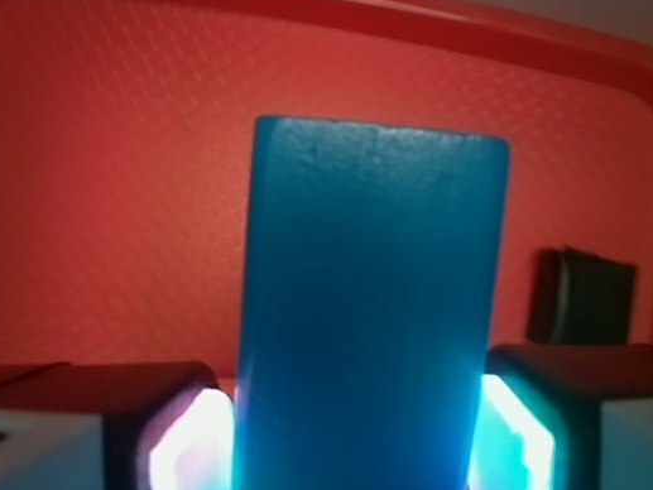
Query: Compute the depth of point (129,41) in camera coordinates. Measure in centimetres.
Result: 22.0 centimeters
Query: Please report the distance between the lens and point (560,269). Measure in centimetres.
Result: 20.3 centimeters
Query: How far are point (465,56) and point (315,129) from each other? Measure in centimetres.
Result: 20.7 centimeters
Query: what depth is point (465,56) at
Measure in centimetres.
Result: 23.0 centimeters
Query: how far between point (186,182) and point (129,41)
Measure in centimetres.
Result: 8.4 centimeters
